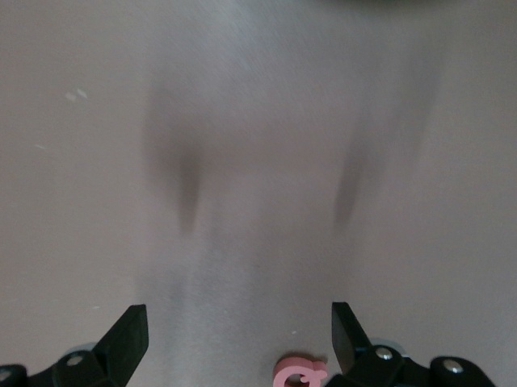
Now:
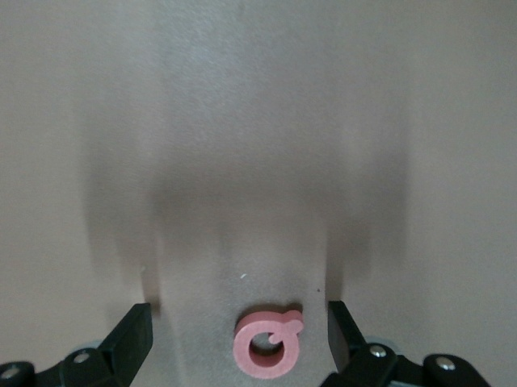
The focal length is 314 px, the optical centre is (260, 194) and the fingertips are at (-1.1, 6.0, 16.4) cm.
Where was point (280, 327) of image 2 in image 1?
[310, 373]
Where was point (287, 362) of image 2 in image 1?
out of view
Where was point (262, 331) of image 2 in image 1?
[296, 373]
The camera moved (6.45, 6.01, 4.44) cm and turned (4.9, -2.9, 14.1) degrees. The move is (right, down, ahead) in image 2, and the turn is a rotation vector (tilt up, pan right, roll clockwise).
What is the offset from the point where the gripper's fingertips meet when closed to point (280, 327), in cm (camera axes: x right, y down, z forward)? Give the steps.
Match in image 1: (310, 373)
Lens distortion: small
Corrected for the turn = (310, 373) rotated by (-4.9, 2.9, -14.1) degrees = (378, 392)
Parallax in x = 378 - 280 = 98 px
Pixels from centre = 378 - 260 = 118 px
Depth = (focal length * move right - pixels from centre * move ahead) / parallax = (314 * 6.45 - 118 * 4.44) / 98 = (2025.3 - 523.92) / 98 = 1501.38 / 98 = 15.3 cm
Right of the camera = (x - centre x) * depth / focal length = (280 - 260) * 15.3 / 314 = 1.0 cm
Down from the camera = (y - centre y) * depth / focal length = (327 - 194) * 15.3 / 314 = 6.5 cm
Offset = (right, down, depth) - fingertips = (1.0, 6.5, 15.3) - (-1.1, 6.0, 16.4) = (2.1, 0.5, -1.1) cm
Between the fingers? maybe
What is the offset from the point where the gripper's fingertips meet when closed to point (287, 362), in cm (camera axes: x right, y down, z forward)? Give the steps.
Match in image 1: out of view, so can't triangulate
Depth: about 15.5 cm
Right of the camera = (x - centre x) * depth / focal length = (287 - 260) * 15.5 / 314 = 1.3 cm
Down from the camera = (y - centre y) * depth / focal length = (362 - 194) * 15.5 / 314 = 8.3 cm
Offset = (right, down, depth) - fingertips = (1.3, 8.3, 15.5) - (-1.1, 6.0, 16.4) = (2.4, 2.3, -0.9) cm
Between the fingers? no
